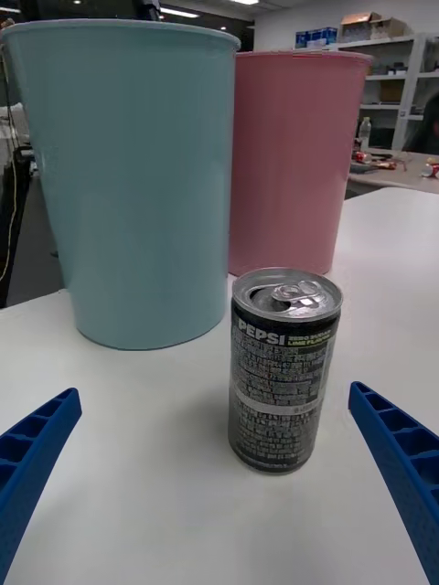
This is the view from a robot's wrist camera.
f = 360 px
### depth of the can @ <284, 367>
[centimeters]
Around 16.2 centimeters.

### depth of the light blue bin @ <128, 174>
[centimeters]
Around 22.9 centimeters.

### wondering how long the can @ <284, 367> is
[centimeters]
Around 11.2 centimeters.

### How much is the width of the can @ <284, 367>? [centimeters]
Around 4.7 centimeters.

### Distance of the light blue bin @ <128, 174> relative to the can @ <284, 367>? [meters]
Around 0.156 meters.

